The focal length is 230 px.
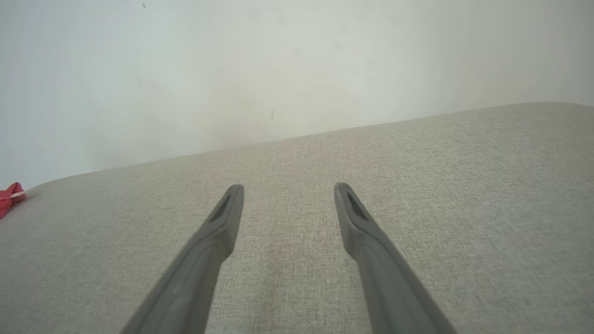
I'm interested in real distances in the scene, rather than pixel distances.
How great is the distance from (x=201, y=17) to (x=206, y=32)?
0.025 m

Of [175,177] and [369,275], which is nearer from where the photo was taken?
[369,275]

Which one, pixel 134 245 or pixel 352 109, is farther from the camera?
pixel 352 109

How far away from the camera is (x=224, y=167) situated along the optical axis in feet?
0.982

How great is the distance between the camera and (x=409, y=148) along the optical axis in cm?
25.0

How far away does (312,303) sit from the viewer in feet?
0.421

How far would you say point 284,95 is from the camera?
48.0 centimetres

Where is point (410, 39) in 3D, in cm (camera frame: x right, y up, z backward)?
(20.2, 26.4, -40.5)

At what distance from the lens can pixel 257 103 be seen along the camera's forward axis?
19.43 inches

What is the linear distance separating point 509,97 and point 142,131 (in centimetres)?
81.4

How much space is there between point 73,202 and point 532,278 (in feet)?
1.544

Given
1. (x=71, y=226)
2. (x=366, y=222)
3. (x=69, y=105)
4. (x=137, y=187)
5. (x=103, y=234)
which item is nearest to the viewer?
(x=366, y=222)

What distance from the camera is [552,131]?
233 mm

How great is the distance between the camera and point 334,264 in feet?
0.473

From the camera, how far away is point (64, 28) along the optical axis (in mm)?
447

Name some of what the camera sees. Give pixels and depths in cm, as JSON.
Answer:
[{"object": "pale wall", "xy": [297, 70], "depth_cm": 45.2}]

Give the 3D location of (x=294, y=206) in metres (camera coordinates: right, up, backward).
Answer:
(-0.003, -0.018, -0.198)

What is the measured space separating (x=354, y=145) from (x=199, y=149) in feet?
1.390
